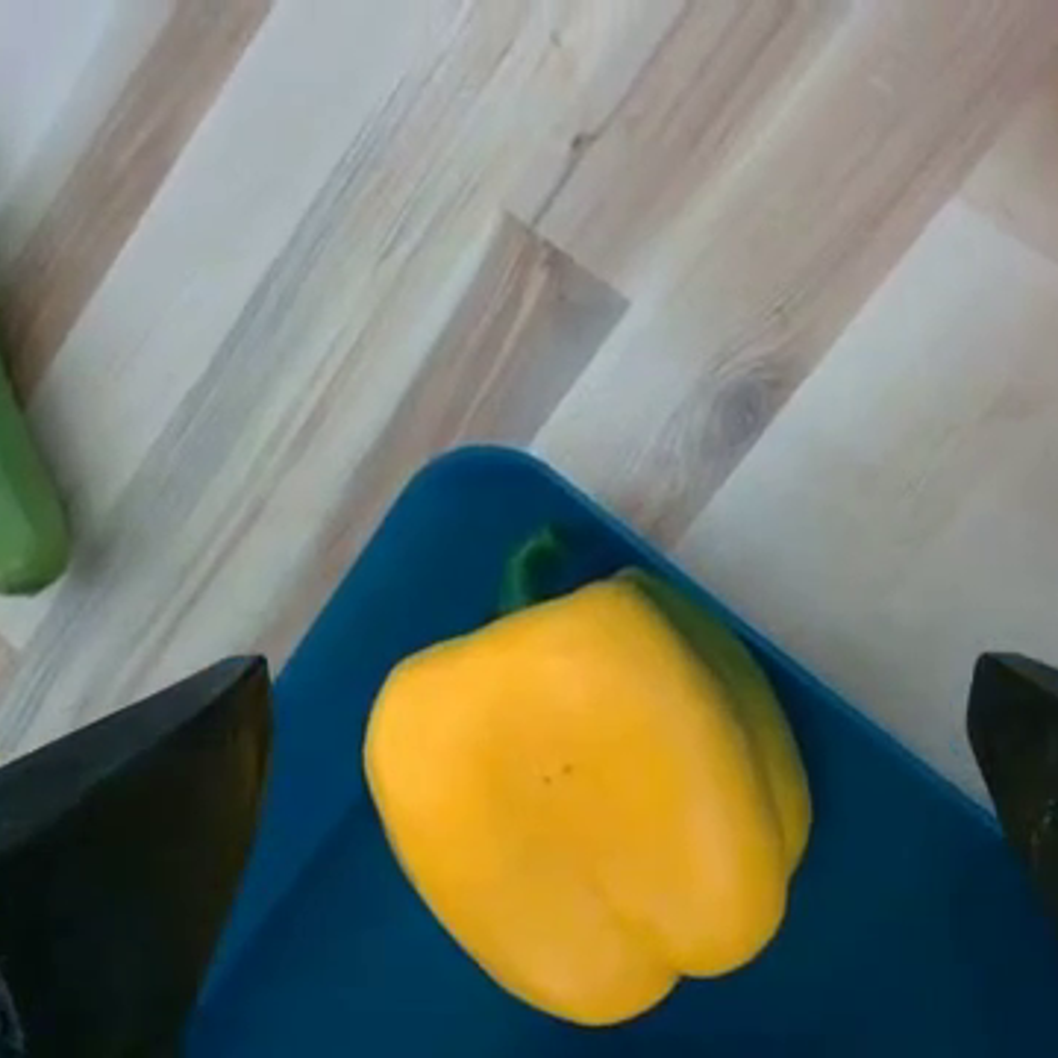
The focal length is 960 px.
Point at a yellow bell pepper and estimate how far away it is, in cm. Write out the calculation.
Location: (586, 794)
Endpoints: (452, 639), (754, 956)
Apparent size = sqrt((754 - 452)**2 + (956 - 639)**2) = 438 px
Actual size ~ 7.5 cm
Distance = focal length * actual size / apparent size = 960 * 7.5 / 438 = 16.4 cm
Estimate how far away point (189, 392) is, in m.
0.265
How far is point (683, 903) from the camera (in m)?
0.162
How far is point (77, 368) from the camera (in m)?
0.276
